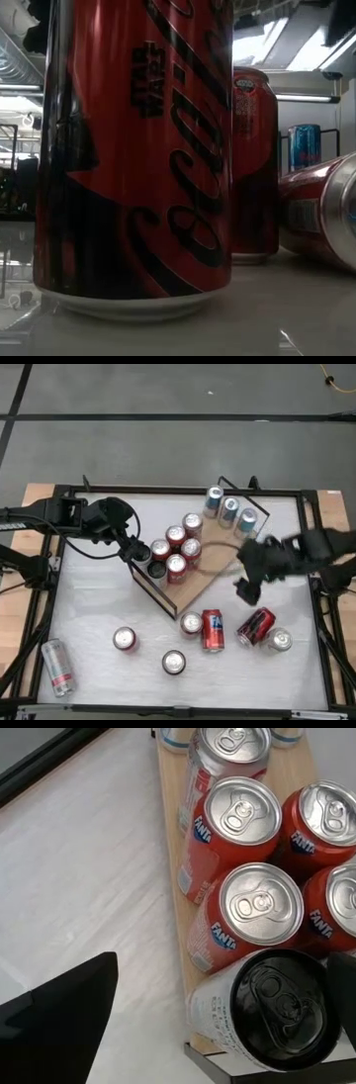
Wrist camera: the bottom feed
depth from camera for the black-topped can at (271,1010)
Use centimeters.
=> 14.4 centimeters
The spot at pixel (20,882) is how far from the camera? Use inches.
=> 13.8 inches
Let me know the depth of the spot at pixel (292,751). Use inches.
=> 15.7 inches
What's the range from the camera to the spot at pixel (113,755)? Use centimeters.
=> 41.5 centimeters
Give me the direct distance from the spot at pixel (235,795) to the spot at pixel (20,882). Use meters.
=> 0.252 meters
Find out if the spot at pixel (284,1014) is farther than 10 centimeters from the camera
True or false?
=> True
